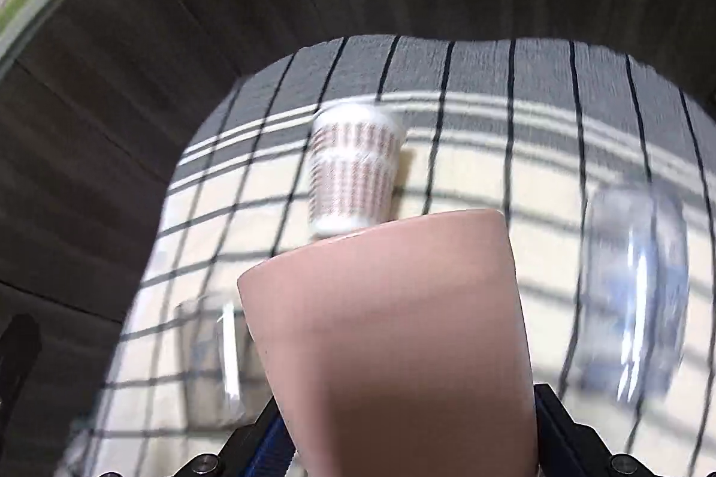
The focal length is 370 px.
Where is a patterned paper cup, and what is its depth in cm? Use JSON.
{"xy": [356, 140], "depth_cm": 23.0}
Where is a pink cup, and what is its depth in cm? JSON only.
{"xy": [390, 332], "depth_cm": 6.9}
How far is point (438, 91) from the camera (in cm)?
30.3
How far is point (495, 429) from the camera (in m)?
0.077
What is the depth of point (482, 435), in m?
0.075
